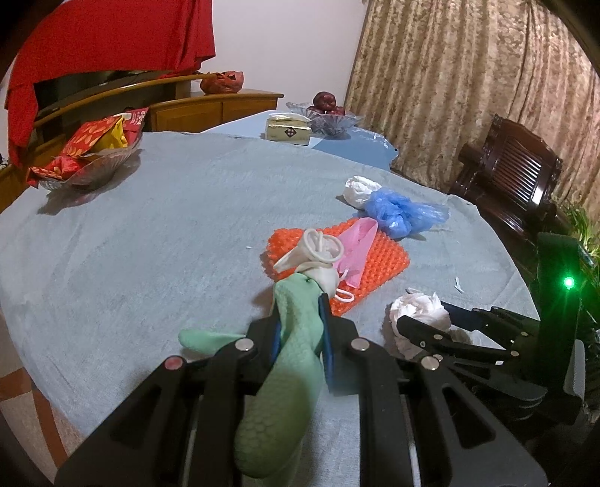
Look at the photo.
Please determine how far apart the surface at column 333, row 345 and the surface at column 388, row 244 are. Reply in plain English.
Straight-line distance, the surface at column 333, row 345 to the surface at column 388, row 244: 8.3 inches.

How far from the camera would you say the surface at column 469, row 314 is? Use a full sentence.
Seen from the camera, the surface at column 469, row 314 lies at a depth of 6.5 inches.

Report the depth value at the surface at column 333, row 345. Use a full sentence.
The estimated depth of the surface at column 333, row 345 from the camera is 3.1 inches.

